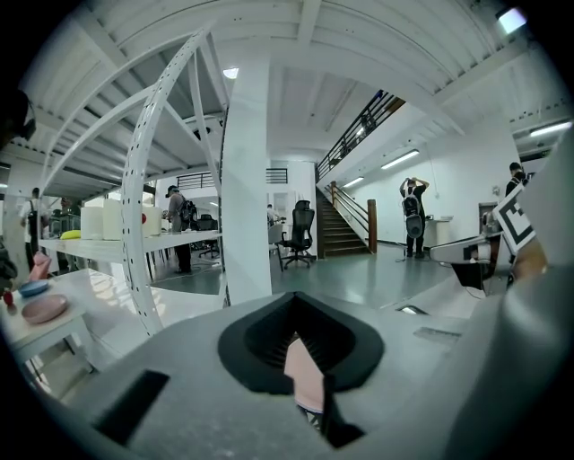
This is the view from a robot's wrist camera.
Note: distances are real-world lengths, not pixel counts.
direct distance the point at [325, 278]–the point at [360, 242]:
206 centimeters
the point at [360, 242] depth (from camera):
333 centimeters
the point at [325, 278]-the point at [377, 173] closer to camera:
the point at [325, 278]
